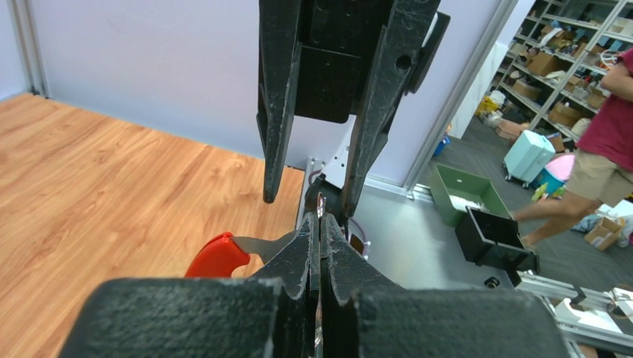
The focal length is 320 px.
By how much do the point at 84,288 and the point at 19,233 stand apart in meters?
0.149

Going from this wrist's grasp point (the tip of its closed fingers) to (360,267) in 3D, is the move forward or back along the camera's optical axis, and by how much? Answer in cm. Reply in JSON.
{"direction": "back", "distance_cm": 6.3}

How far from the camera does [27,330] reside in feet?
1.274

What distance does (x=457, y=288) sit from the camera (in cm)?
66.8

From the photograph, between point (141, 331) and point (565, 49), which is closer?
point (141, 331)

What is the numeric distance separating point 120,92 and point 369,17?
0.870 meters

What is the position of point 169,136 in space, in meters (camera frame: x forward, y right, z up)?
(0.803, -0.383, 0.113)

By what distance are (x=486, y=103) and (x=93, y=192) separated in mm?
5409

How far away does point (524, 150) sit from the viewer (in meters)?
3.325

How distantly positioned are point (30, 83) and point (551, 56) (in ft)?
19.727

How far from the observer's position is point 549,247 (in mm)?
2575

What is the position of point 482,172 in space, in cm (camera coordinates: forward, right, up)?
(342.3, 170.7, 10.1)

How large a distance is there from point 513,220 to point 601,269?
2.530m

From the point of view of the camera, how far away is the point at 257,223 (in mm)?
652

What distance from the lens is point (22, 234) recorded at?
484mm

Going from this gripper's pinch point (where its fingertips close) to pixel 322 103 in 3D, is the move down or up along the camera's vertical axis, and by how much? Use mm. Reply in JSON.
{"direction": "up", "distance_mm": 68}

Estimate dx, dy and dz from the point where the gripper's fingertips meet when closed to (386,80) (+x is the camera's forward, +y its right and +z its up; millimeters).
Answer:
(11, 33, 68)

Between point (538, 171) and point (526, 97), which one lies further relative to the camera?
point (526, 97)

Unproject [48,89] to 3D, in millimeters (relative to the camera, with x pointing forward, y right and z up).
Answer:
(832, -713, 243)

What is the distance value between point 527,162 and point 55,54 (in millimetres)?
3771

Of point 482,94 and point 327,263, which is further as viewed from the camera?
point 482,94

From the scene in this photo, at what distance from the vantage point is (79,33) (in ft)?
2.473

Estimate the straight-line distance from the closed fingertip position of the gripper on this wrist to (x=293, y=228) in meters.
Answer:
0.531

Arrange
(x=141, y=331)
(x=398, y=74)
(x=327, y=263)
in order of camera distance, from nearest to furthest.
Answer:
1. (x=141, y=331)
2. (x=327, y=263)
3. (x=398, y=74)

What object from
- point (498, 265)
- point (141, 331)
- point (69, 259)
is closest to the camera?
point (141, 331)

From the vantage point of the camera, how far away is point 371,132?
6.35 inches

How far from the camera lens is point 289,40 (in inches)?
6.10
